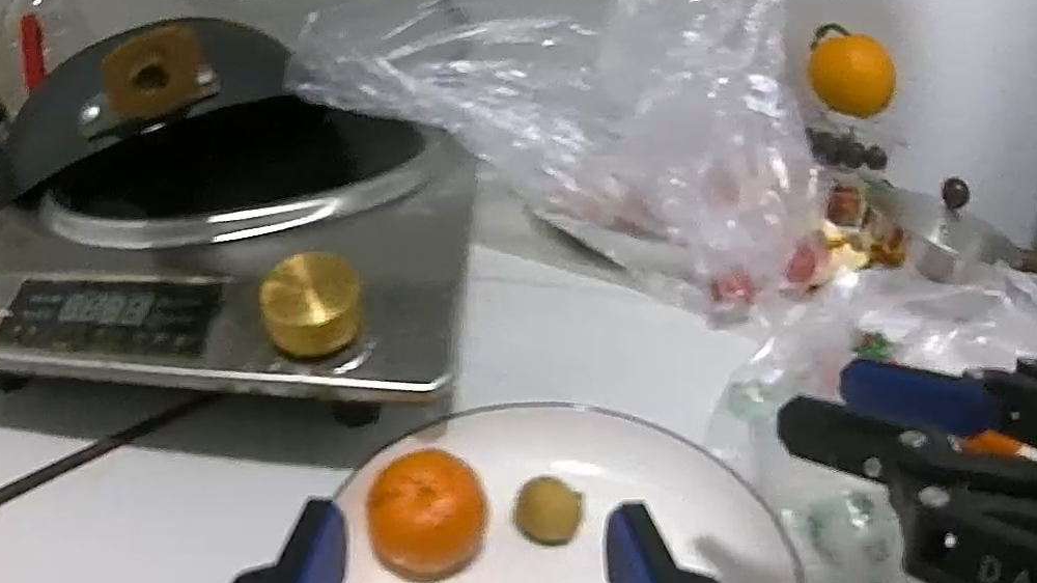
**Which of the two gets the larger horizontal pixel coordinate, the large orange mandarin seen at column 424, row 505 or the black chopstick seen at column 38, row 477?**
the large orange mandarin

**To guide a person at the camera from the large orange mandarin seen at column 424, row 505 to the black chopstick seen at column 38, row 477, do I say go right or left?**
left

